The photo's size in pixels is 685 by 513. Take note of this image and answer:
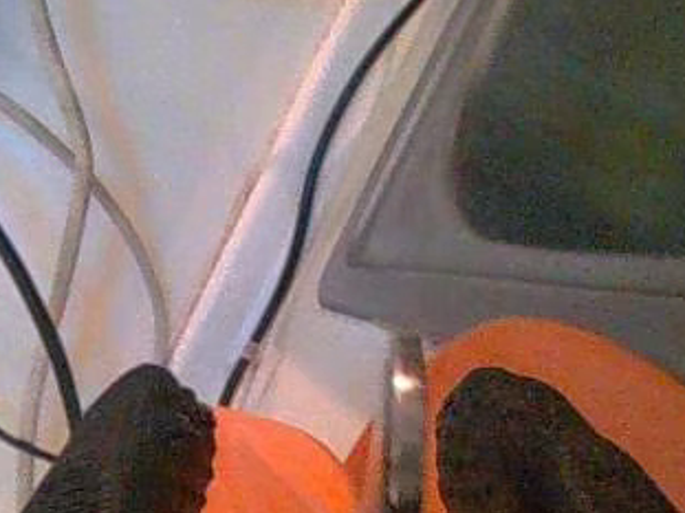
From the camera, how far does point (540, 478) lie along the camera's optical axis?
8.0 cm

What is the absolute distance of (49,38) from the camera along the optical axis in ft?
1.219

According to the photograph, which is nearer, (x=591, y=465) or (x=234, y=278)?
(x=591, y=465)

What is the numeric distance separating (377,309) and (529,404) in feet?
0.813

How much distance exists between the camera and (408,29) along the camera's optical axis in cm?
45.4

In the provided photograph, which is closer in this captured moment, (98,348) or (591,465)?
(591,465)

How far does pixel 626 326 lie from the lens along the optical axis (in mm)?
196

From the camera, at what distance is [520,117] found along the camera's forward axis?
1.232 feet

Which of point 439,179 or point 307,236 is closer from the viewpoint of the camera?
point 439,179

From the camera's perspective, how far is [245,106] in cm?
46.0

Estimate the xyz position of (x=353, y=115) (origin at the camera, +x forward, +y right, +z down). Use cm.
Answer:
(45.8, 0.4, -6.9)

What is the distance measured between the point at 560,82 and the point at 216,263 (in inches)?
7.28

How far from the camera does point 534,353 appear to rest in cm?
18.1

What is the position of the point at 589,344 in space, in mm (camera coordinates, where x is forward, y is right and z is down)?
(171, 46, 17)

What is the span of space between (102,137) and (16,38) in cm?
6.0

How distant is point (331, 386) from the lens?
1.151 feet

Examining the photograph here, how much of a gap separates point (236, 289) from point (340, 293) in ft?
0.293

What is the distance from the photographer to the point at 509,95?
0.377 meters

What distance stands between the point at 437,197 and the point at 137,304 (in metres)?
0.174

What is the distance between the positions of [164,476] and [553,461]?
36 mm

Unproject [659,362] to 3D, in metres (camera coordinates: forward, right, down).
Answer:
(0.179, 0.061, 0.021)

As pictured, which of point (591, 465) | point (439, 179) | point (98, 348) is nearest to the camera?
point (591, 465)

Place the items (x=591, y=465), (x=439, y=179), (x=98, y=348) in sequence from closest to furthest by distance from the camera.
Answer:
(x=591, y=465)
(x=439, y=179)
(x=98, y=348)
